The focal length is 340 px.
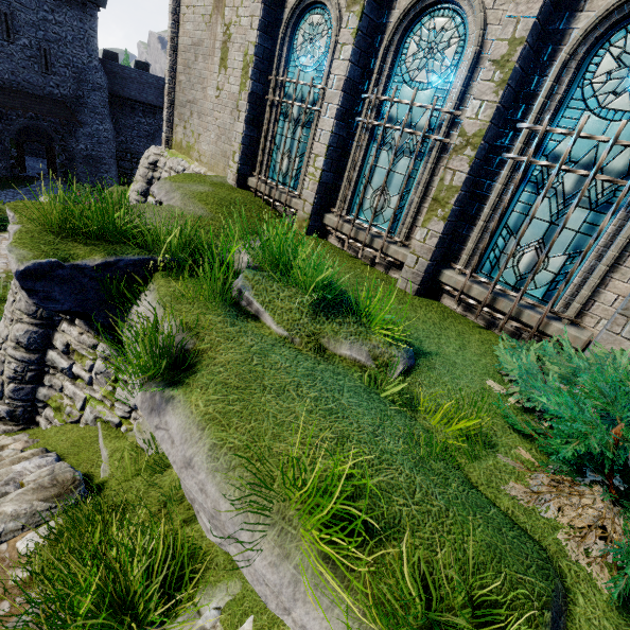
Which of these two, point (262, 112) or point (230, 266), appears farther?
point (262, 112)

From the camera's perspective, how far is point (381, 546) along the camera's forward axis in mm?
2299

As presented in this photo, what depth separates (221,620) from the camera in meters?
2.66

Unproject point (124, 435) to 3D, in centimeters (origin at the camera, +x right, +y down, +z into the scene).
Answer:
(-288, 182, 515)

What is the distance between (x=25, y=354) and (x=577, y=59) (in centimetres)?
926

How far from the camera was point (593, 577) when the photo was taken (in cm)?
247

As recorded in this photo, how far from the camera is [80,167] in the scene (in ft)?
102

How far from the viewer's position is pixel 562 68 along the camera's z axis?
14.9 feet

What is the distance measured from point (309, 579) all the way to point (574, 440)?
239 centimetres

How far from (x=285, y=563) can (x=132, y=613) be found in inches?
59.7

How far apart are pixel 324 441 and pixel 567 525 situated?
2.17m

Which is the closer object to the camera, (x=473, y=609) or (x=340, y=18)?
(x=473, y=609)

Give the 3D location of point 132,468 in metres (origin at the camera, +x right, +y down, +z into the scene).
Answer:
(-2.48, 2.08, 4.62)

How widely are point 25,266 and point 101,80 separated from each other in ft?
119

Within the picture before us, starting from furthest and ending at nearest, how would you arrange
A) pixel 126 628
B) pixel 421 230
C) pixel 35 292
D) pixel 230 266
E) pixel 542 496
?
pixel 421 230, pixel 230 266, pixel 35 292, pixel 542 496, pixel 126 628

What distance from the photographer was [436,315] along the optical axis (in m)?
5.77

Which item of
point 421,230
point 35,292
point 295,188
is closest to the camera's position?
point 35,292

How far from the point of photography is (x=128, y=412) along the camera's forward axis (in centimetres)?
519

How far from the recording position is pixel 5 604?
9.94 ft

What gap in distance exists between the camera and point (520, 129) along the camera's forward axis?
5.05 meters

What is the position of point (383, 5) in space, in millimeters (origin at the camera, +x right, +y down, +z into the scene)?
(1240, -5602, 6126)

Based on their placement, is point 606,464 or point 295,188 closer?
point 606,464

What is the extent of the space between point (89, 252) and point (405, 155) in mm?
5496
